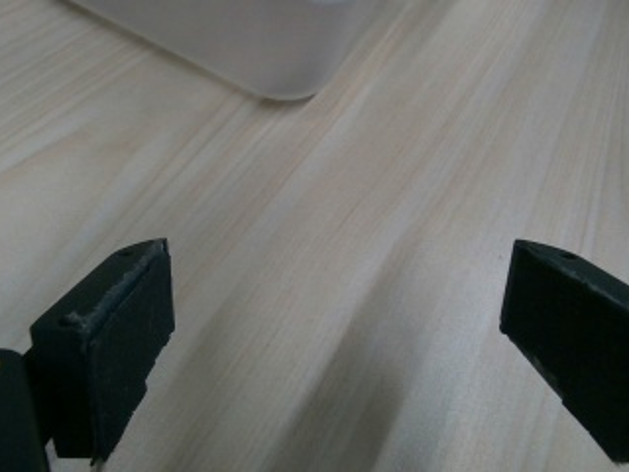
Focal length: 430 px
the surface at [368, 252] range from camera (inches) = 6
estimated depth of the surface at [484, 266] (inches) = 6
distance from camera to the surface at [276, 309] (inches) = 5
